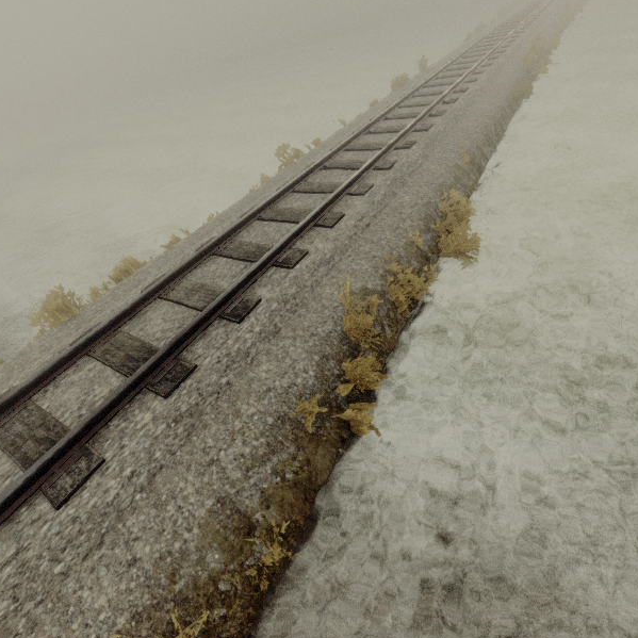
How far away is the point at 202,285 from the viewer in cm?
598

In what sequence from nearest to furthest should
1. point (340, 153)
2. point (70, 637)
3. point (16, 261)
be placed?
point (70, 637), point (340, 153), point (16, 261)

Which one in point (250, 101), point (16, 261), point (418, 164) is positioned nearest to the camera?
point (418, 164)

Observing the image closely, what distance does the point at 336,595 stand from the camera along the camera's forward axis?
126 inches

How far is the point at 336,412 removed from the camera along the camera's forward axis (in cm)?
422

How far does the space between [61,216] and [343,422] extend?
1568 cm

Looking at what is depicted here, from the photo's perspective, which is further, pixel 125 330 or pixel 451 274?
pixel 451 274

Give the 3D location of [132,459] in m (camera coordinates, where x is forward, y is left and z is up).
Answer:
(3.81, 2.03, -1.53)

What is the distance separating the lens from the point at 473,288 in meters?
6.09

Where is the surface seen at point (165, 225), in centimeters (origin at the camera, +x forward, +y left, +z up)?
(1132, 505, 311)

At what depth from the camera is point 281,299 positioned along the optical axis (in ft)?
17.5

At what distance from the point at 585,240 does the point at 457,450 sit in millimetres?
5364

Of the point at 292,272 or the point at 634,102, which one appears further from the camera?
the point at 634,102

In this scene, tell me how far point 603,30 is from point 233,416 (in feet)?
108

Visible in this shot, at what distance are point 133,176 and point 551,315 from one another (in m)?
18.8

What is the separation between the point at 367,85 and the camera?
23.6 metres

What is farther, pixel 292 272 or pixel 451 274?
pixel 451 274

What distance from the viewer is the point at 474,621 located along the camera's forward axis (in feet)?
9.49

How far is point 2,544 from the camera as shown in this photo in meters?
3.40

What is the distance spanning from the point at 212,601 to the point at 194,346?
2.91m

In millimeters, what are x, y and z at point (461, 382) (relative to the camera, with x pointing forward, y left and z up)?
(4652, -1964, -871)
